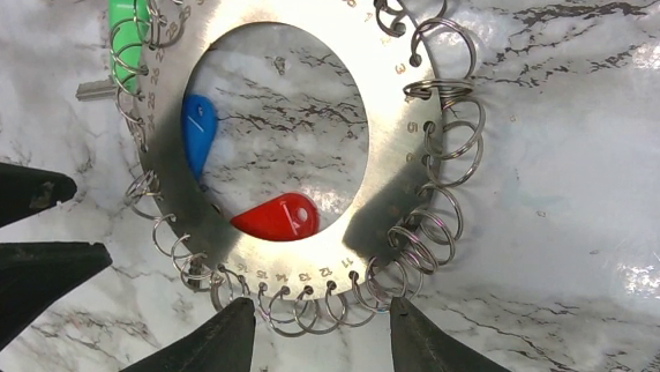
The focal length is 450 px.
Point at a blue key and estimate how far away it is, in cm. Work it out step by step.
Location: (199, 112)
Endpoints: (199, 96), (199, 177)
Size in the image = 177 − 96 = 81 px
Real size ≈ 3.5 cm
Depth = focal length × real size / size in the image = 450 × 3.5 / 81 = 19.4 cm
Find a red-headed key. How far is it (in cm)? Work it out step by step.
Location: (287, 216)
Endpoints: (274, 199), (274, 240)
Size in the image = 240 − 199 = 41 px
Real size ≈ 1.8 cm
Depth = focal length × real size / size in the image = 450 × 1.8 / 41 = 19.8 cm
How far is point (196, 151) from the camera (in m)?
0.202
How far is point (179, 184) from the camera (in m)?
0.206
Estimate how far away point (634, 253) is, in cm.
14.5
